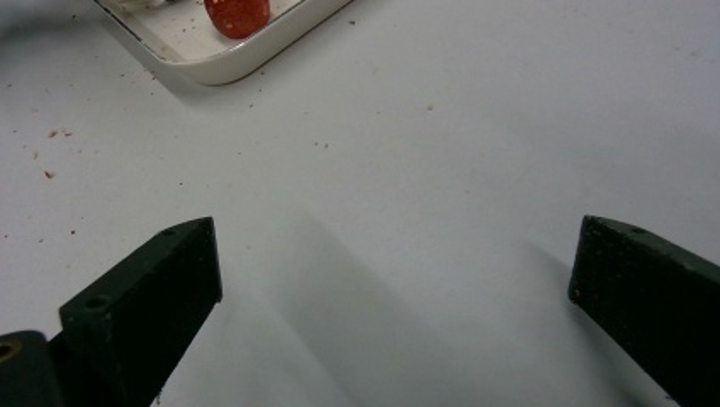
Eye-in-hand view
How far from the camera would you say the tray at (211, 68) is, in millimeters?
159 millimeters from the camera.

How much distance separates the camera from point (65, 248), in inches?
Around 5.5 inches.

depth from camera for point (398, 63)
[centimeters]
It's roughly 16.0 centimeters from the lens.

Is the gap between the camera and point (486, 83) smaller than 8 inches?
yes

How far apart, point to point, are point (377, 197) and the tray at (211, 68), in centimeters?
Approximately 9.6 centimeters.

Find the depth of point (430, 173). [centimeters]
Its depth is about 12.7 centimeters.

